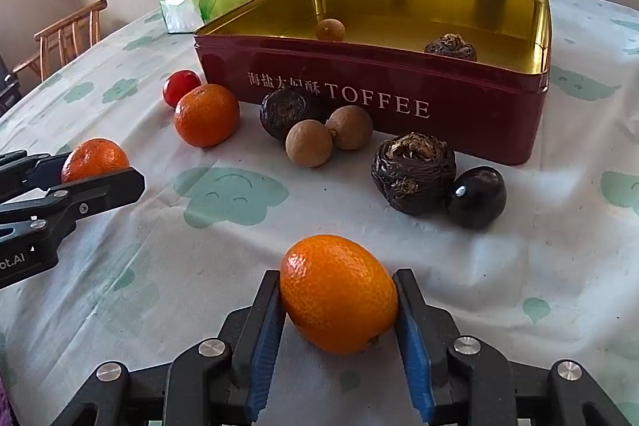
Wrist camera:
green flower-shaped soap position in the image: green flower-shaped soap not found
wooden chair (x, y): (65, 36)
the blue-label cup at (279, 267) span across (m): blue-label cup not visible
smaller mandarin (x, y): (338, 301)
